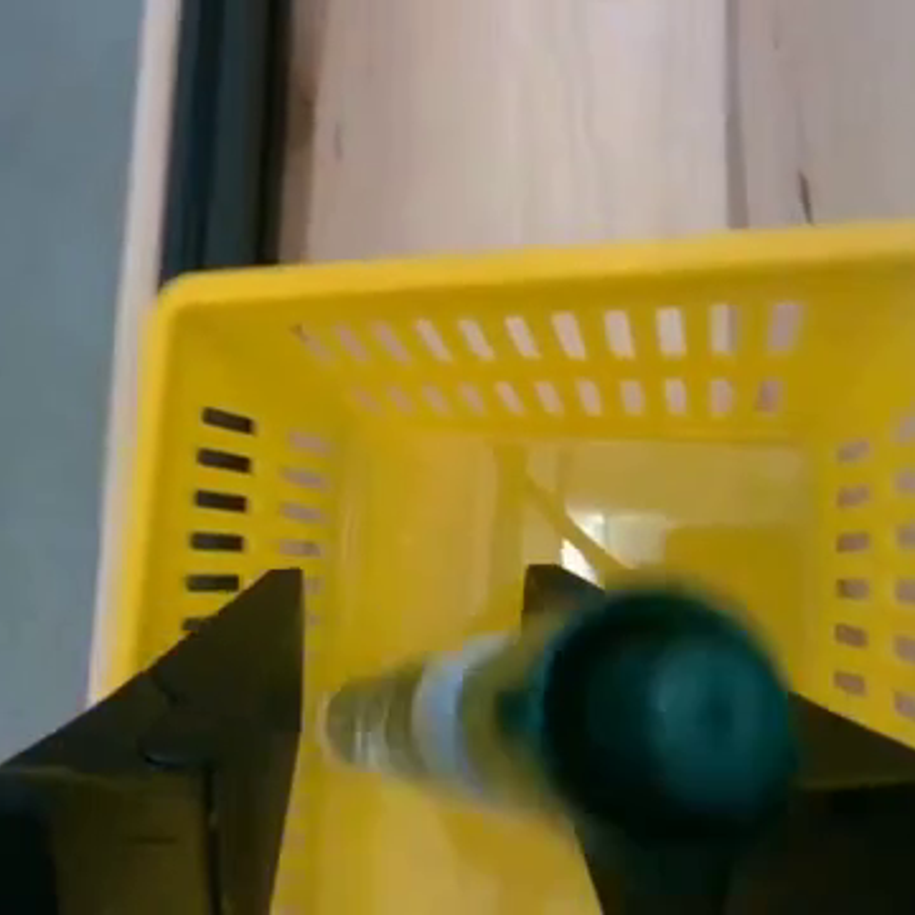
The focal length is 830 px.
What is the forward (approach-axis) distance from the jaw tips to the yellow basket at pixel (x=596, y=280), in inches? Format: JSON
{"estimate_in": 0.4}

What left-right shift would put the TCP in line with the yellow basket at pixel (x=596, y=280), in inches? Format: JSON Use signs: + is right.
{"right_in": 0.9}

